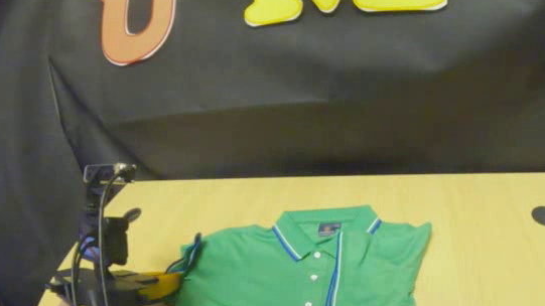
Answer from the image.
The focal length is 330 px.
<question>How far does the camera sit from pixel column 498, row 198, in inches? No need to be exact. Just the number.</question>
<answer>18</answer>
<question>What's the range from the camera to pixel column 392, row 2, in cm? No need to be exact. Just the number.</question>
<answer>44</answer>
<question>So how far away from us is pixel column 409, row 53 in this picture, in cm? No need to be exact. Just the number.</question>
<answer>47</answer>
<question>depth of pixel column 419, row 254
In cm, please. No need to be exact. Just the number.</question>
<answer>39</answer>
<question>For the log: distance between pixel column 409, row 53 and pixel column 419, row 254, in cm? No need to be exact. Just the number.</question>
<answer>36</answer>
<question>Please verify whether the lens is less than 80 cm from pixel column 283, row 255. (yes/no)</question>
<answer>yes</answer>
